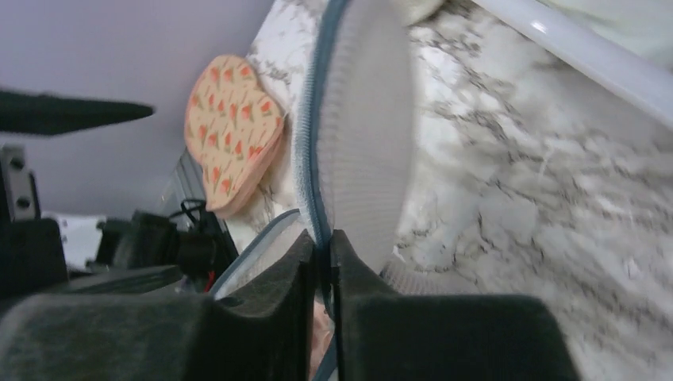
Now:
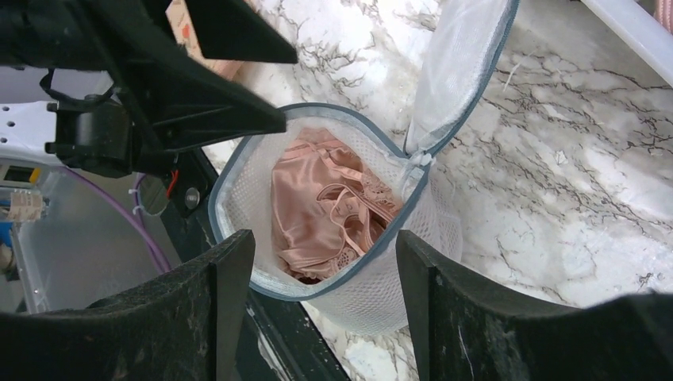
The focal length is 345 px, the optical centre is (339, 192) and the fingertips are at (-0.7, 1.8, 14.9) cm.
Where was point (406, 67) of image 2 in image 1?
[424, 159]
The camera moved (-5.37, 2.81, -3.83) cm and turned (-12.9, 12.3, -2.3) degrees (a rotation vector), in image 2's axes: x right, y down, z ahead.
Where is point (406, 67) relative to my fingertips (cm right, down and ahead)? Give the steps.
In image 1: (424, 159)
Lens distortion: small
Corrected for the turn = (424, 159) rotated by (12.9, -12.3, 2.3) degrees = (353, 82)
Disparity in x = 353 - 406 = -53 px
Pixels from centre = 353 - 339 = 14 px
Depth = (focal length × move right - pixels from centre × move ahead) / disparity = (345 × (-5.37) - 14 × (-3.83)) / (-53) = (-1852.65 - (-53.62)) / (-53) = -1799.03 / (-53) = 33.9 cm
Right of the camera ≈ 6.7 cm
Down from the camera ≈ -12.5 cm
Offset = (right, down, depth) - fingertips = (6.7, -12.5, 33.9) - (-0.7, 1.8, 14.9) = (7.4, -14.3, 19.0) cm
Would closing now pinch that exact spot? no
